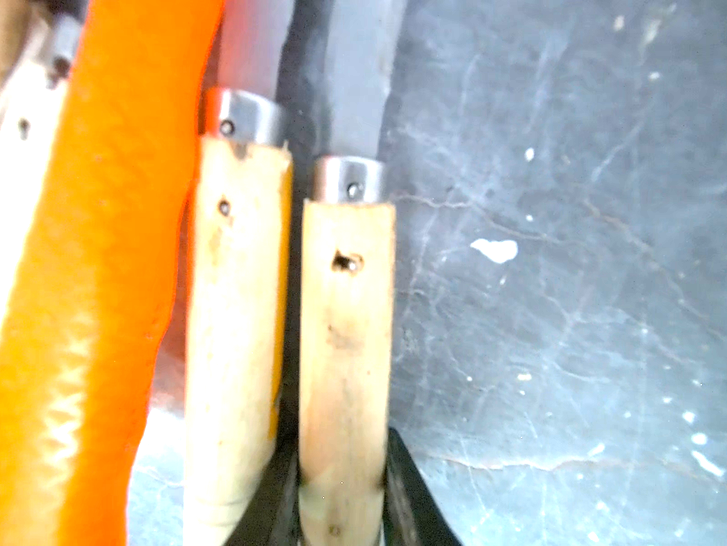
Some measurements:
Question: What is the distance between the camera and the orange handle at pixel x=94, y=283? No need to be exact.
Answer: Approximately 2 in.

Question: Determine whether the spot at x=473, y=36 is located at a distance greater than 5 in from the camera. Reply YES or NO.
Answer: NO.

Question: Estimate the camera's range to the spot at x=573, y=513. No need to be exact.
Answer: Approximately 4 in.

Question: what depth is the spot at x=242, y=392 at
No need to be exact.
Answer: Approximately 3 in.

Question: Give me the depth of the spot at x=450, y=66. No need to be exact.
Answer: Approximately 3 in.

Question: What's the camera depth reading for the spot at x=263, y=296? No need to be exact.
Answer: Approximately 3 in.

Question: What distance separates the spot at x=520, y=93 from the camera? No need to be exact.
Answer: Approximately 3 in.

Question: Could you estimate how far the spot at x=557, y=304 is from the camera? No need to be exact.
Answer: Approximately 3 in.

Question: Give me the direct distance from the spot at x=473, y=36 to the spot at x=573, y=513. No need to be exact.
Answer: Approximately 5 in.

